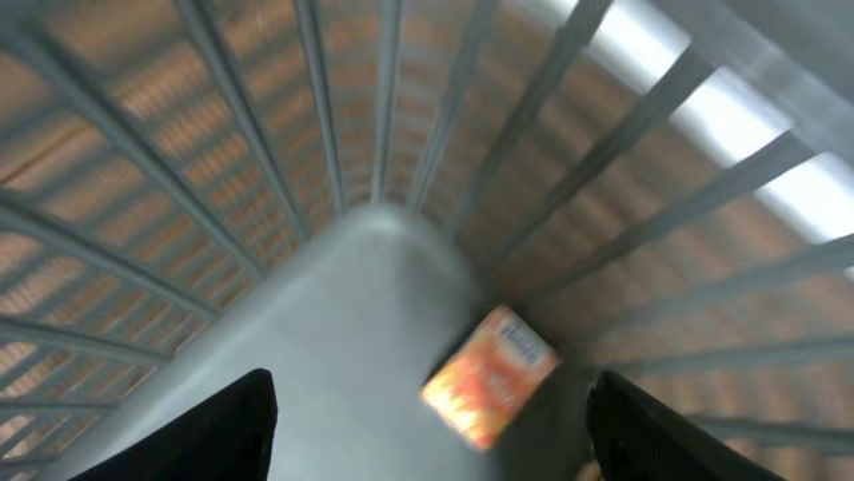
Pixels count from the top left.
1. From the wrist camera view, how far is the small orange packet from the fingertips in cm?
17.7 cm.
